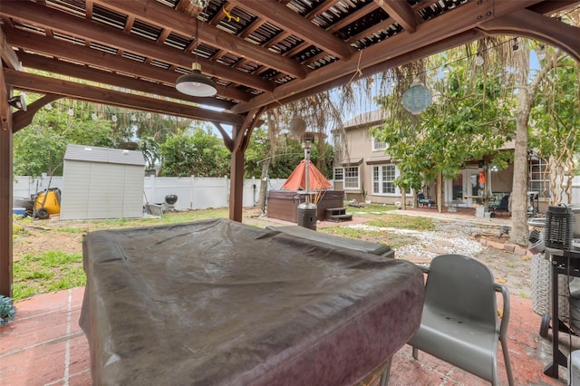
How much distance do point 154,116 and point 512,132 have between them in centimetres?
1175

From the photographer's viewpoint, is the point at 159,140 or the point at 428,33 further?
the point at 159,140

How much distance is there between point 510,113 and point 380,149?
763cm

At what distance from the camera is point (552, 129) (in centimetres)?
511

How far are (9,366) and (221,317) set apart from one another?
2.09 m

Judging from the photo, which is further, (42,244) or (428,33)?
(42,244)

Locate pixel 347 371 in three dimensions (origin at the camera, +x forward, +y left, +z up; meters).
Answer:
(0.90, -0.20, -0.63)

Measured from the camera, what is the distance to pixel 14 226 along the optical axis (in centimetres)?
586

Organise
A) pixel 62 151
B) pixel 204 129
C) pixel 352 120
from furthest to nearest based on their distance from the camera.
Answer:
pixel 204 129
pixel 62 151
pixel 352 120

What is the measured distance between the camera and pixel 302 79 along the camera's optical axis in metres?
3.07

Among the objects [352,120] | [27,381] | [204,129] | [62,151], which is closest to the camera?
[27,381]

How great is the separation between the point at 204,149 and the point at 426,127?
10926 mm

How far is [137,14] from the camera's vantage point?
188cm

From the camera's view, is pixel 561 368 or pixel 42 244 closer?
pixel 561 368

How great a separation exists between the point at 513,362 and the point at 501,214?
968 cm

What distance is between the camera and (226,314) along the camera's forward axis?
1.05 m

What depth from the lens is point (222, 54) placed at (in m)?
2.79

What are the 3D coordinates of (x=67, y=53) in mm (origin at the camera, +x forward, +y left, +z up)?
(2520, 2184, 1365)

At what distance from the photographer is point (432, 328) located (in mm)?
1639

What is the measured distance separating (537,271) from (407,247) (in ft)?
9.24

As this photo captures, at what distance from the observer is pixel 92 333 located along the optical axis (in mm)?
1022

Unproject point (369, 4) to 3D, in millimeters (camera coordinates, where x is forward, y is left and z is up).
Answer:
(1972, -609, 1444)

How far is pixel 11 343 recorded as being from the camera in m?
2.13
